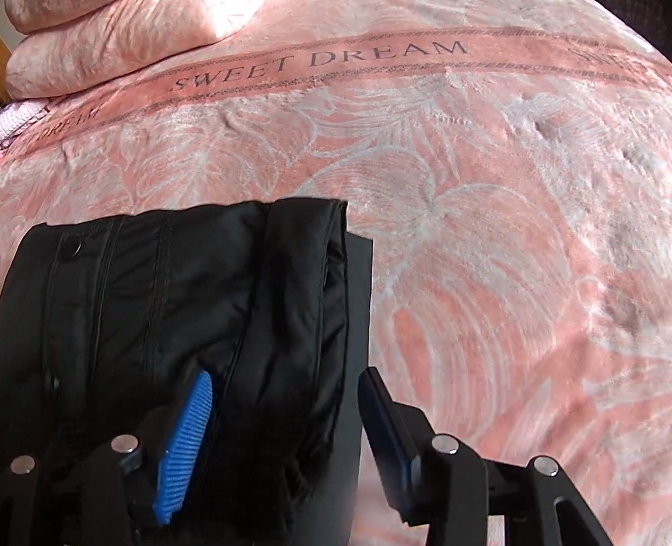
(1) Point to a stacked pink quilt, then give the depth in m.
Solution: column 144, row 4, 0.43 meters
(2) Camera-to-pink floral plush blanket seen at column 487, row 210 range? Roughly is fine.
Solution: 0.25 meters
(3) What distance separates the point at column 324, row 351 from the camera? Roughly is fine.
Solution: 0.15 meters
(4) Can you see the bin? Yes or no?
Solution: No
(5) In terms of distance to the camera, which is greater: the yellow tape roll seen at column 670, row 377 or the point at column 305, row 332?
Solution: I don't see a yellow tape roll.
